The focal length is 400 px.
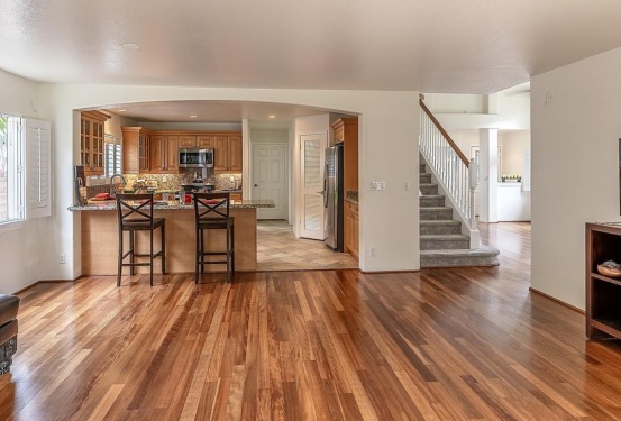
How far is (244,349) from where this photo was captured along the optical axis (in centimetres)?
312

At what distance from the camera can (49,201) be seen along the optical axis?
15.7ft

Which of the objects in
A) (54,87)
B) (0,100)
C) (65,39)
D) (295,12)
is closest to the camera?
(295,12)

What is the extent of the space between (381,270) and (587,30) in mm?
3513

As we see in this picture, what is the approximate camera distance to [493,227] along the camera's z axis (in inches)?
376

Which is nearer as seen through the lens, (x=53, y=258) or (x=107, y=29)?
(x=107, y=29)

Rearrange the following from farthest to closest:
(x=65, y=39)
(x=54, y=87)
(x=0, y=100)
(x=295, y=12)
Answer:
(x=54, y=87) > (x=0, y=100) > (x=65, y=39) > (x=295, y=12)

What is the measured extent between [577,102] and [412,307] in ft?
8.40

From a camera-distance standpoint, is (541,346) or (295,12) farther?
(541,346)

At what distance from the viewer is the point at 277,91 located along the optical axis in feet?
16.3

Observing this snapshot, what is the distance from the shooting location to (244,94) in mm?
4917

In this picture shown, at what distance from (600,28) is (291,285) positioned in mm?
3785

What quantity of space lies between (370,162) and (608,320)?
292cm

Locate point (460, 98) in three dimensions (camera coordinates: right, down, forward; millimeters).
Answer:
(3711, -2805, 9786)

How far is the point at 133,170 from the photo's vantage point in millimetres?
8127

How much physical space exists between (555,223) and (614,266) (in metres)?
1.17

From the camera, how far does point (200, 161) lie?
8830mm

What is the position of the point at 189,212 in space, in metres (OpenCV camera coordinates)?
(-1.61, 0.01, 5.29)

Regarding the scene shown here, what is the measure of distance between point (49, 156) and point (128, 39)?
2.54 m

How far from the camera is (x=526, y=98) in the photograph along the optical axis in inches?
378

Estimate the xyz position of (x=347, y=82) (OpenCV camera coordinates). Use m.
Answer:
(0.44, -1.53, 4.65)

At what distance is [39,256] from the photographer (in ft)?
16.0
